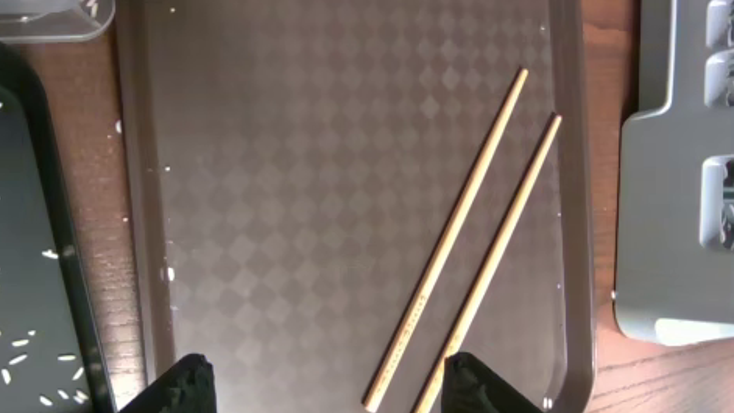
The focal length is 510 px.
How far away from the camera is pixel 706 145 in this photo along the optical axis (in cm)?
35.6

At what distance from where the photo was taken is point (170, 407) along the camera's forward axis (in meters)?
0.069

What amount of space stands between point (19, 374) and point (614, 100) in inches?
16.60

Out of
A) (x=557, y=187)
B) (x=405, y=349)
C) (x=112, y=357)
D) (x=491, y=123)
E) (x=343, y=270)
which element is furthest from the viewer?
(x=557, y=187)

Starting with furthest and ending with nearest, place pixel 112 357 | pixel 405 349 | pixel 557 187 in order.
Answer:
pixel 557 187
pixel 405 349
pixel 112 357

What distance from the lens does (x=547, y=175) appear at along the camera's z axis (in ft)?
1.192

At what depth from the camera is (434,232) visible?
0.317 meters

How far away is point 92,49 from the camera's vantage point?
0.712 ft

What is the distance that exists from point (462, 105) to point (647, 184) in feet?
0.538

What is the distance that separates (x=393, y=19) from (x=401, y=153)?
3.11 inches

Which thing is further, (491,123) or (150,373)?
(491,123)

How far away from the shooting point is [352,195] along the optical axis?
0.943 feet

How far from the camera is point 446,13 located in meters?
0.319

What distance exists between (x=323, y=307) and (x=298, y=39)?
0.146 metres

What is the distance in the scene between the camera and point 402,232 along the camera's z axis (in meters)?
0.305

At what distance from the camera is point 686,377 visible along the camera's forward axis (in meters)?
0.457

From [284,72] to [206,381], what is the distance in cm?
20.1

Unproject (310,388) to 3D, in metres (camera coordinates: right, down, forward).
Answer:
(-0.031, 0.100, 0.277)

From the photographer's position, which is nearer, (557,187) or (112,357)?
(112,357)

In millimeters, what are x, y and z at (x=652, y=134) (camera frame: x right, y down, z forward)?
(207, -52, 385)

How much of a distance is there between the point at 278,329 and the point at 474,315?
135 mm

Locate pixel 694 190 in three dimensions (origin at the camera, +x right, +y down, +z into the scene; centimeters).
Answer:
(22.1, -1.1, 36.1)

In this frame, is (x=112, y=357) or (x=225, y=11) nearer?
(x=112, y=357)
